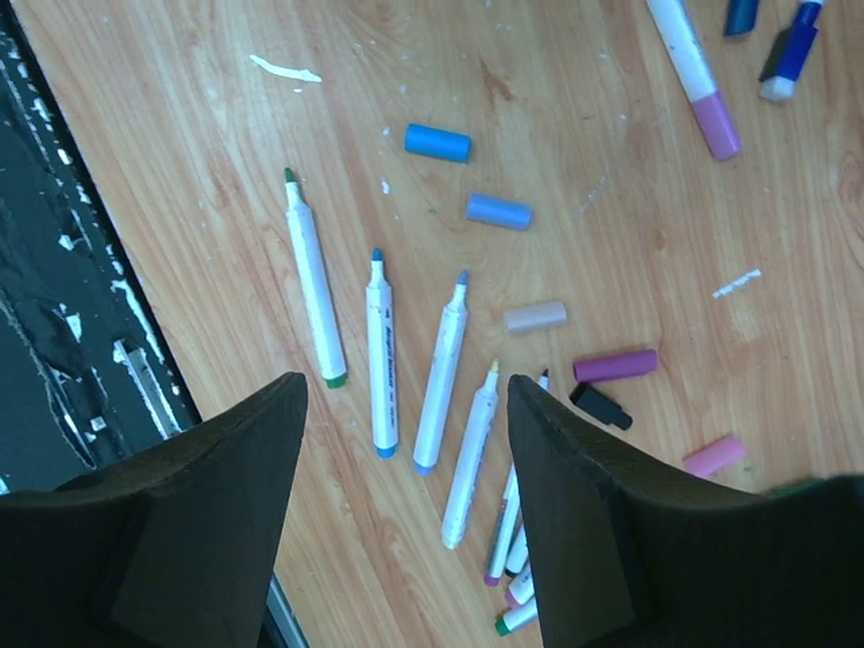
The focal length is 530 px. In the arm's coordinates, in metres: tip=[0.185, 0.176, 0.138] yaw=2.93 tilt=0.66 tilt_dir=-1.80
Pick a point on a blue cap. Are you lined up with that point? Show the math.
Blue cap: at (488, 209)
Spot straight below the gripper: (411, 307)
Offset right in the image ≈ 0.037 m
Offset up in the image ≈ 0.050 m
Image right, in the arm's axes = (cos(yaw), sin(yaw)) = (cos(2.93), sin(2.93)) = (-0.978, 0.210)
Image up, in the arm's axes = (-sin(yaw), cos(yaw)) = (-0.210, -0.978)
Move = offset right · image right + offset up · image up = 0.037 · (-0.978, 0.210) + 0.050 · (-0.210, -0.978) = (-0.047, -0.041) m
Target = tip + move = (0.185, 0.176) + (-0.047, -0.041) = (0.138, 0.135) m
Distance to move = √((-0.047)² + (-0.041)²) = 0.062 m
Lined up (within 0.02 m)? 0.062 ≥ 0.02, so no
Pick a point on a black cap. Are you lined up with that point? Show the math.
Black cap: at (596, 404)
Spot straight below the gripper: (411, 307)
Offset right in the image ≈ 0.096 m
Offset up in the image ≈ -0.049 m
Image right, in the arm's axes = (cos(yaw), sin(yaw)) = (cos(2.93), sin(2.93)) = (-0.978, 0.210)
Image up, in the arm's axes = (-sin(yaw), cos(yaw)) = (-0.210, -0.978)
Move = offset right · image right + offset up · image up = 0.096 · (-0.978, 0.210) + (-0.049) · (-0.210, -0.978) = (-0.084, 0.068) m
Target = tip + move = (0.185, 0.176) + (-0.084, 0.068) = (0.101, 0.244) m
Distance to move = √((-0.084)² + 0.068²) = 0.108 m
Lined up (within 0.02 m)? 0.108 ≥ 0.02, so no
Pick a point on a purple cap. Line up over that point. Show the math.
Purple cap: at (625, 365)
Spot straight below the gripper: (411, 307)
Offset right in the image ≈ 0.110 m
Offset up in the image ≈ -0.027 m
Image right, in the arm's axes = (cos(yaw), sin(yaw)) = (cos(2.93), sin(2.93)) = (-0.978, 0.210)
Image up, in the arm's axes = (-sin(yaw), cos(yaw)) = (-0.210, -0.978)
Move = offset right · image right + offset up · image up = 0.110 · (-0.978, 0.210) + (-0.027) · (-0.210, -0.978) = (-0.102, 0.050) m
Target = tip + move = (0.185, 0.176) + (-0.102, 0.050) = (0.083, 0.226) m
Distance to move = √((-0.102)² + 0.050²) = 0.114 m
Lined up before the move (within 0.02 m)? 0.114 ≥ 0.02, so no
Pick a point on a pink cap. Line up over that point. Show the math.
Pink cap: at (712, 115)
Spot straight below the gripper: (411, 307)
Offset right in the image ≈ 0.140 m
Offset up in the image ≈ 0.095 m
Image right, in the arm's axes = (cos(yaw), sin(yaw)) = (cos(2.93), sin(2.93)) = (-0.978, 0.210)
Image up, in the arm's axes = (-sin(yaw), cos(yaw)) = (-0.210, -0.978)
Move = offset right · image right + offset up · image up = 0.140 · (-0.978, 0.210) + 0.095 · (-0.210, -0.978) = (-0.157, -0.064) m
Target = tip + move = (0.185, 0.176) + (-0.157, -0.064) = (0.028, 0.112) m
Distance to move = √((-0.157)² + (-0.064)²) = 0.170 m
Lined up before the move (within 0.02 m)? 0.170 ≥ 0.02, so no
